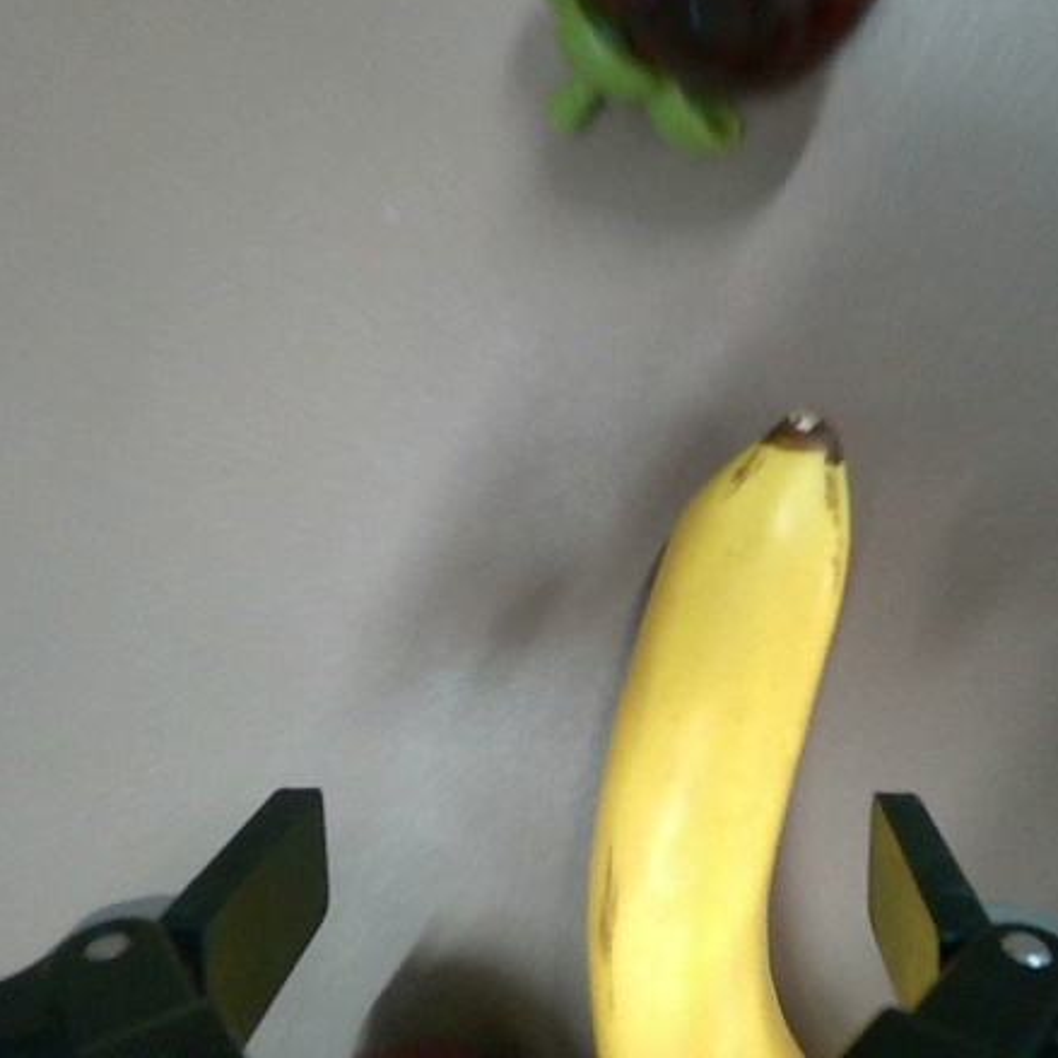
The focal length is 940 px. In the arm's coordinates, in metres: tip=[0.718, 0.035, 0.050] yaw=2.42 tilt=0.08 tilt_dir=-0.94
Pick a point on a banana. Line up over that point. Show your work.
Banana: pixel (724, 721)
Going straight down, the gripper lands at: (612, 805)
Error right in the picture ≈ 0.022 m
Error up in the picture ≈ 0.018 m
Picture right, in the arm's axes = (cos(yaw), sin(yaw)) = (cos(2.42), sin(2.42)) = (-0.751, 0.661)
Picture up, in the arm's axes = (-sin(yaw), cos(yaw)) = (-0.661, -0.751)
Move = error right × picture right + error up × picture up = 0.022 × (-0.751, 0.661) + 0.018 × (-0.661, -0.751) = (-0.028, 0.001) m
Goal = tip + move = (0.718, 0.035) + (-0.028, 0.001) = (0.690, 0.036) m
Distance to move = √((-0.028)² + 0.001²) = 0.028 m
Lined up before the move (within 0.02 m)? 0.028 ≥ 0.02, so no
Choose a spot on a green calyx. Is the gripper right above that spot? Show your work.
Green calyx: pixel (610, 61)
Going straight down, the gripper lands at: (612, 805)
Error right in the picture ≈ 0.003 m
Error up in the picture ≈ 0.139 m
Picture right, in the arm's axes = (cos(yaw), sin(yaw)) = (cos(2.42), sin(2.42)) = (-0.751, 0.661)
Picture up, in the arm's axes = (-sin(yaw), cos(yaw)) = (-0.661, -0.751)
Move = error right × picture right + error up × picture up = 0.003 × (-0.751, 0.661) + 0.139 × (-0.661, -0.751) = (-0.094, -0.102) m
Goal = tip + move = (0.718, 0.035) + (-0.094, -0.102) = (0.624, -0.067) m
Distance to move = √((-0.094)² + (-0.102)²) = 0.139 m
Lined up (within 0.02 m)? 0.139 ≥ 0.02, so no
